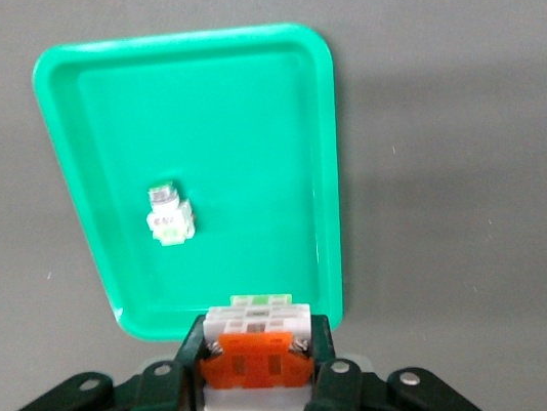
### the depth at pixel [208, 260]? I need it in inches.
The depth is 18.0 in.

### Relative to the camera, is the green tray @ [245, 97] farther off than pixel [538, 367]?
No.

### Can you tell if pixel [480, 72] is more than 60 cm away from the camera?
No.

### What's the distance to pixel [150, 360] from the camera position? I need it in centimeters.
It's roughly 53.9 cm from the lens.

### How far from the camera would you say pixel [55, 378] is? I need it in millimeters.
It's about 573 mm away.

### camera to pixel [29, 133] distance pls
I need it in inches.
About 16.1 in from the camera.

